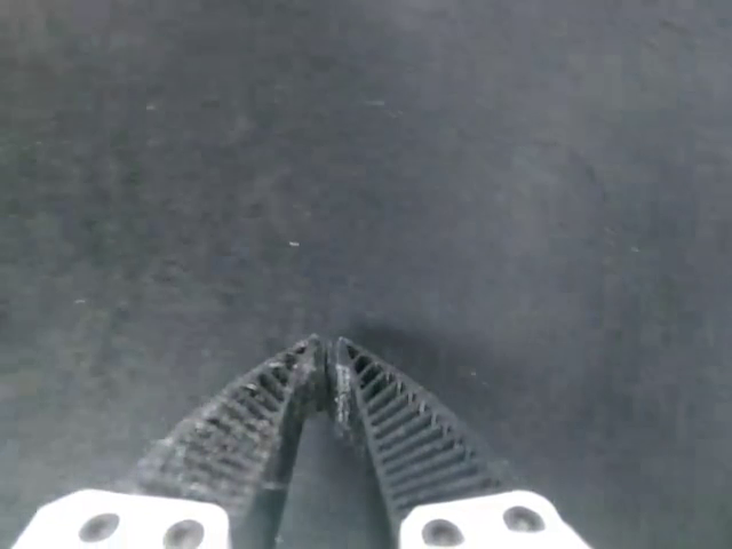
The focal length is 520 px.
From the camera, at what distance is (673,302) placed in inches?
5.69

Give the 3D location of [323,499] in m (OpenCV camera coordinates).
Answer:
(-0.009, 0.056, 0.127)

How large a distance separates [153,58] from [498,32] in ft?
0.32

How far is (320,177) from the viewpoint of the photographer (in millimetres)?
143

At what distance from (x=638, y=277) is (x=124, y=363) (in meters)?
0.14

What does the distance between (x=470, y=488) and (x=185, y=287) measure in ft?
0.29

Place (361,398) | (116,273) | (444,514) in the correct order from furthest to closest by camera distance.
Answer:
(116,273), (361,398), (444,514)

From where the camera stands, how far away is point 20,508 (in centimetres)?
12.9

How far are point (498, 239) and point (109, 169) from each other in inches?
4.21

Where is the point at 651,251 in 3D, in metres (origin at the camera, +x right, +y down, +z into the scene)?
(0.082, -0.005, 0.146)

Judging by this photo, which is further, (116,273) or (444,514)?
(116,273)

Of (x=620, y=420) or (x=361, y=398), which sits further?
(x=620, y=420)

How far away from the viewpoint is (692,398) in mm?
142

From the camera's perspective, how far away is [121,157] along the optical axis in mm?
140

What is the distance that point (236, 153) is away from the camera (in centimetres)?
14.2

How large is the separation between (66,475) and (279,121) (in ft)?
0.35

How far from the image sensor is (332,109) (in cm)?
14.5

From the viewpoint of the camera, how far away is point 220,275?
0.14m

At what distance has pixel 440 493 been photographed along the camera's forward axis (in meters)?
0.08

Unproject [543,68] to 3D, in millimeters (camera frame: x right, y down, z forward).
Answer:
(53, -58, 151)

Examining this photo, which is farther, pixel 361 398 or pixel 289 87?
pixel 289 87

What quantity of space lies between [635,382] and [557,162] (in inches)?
2.52

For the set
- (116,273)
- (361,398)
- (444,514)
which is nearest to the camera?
(444,514)
